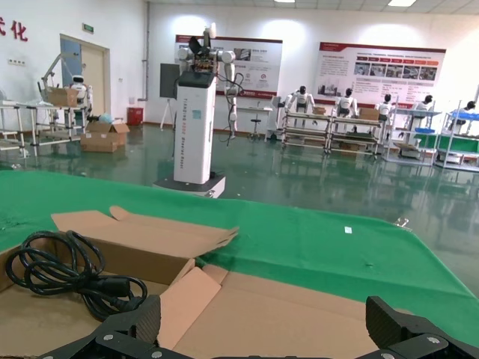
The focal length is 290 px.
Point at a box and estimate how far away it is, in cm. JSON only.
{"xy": [62, 97], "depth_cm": 457.3}
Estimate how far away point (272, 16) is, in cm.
612.8
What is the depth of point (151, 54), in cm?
678.3
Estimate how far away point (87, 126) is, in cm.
481.9
